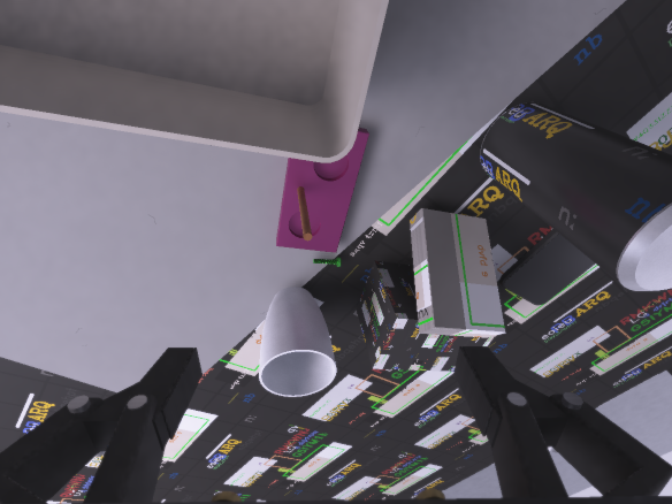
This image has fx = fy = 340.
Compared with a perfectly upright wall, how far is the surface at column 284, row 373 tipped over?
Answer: approx. 2 deg
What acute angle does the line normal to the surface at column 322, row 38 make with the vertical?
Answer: approx. 0 deg
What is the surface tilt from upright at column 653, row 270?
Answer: approx. 90 deg
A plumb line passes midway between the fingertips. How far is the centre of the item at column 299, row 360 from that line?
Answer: approx. 4.5 inches
